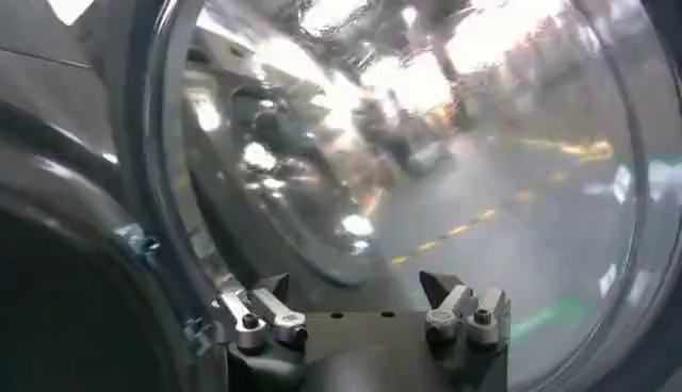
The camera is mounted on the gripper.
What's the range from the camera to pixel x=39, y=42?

17 inches

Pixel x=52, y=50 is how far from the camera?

18 inches

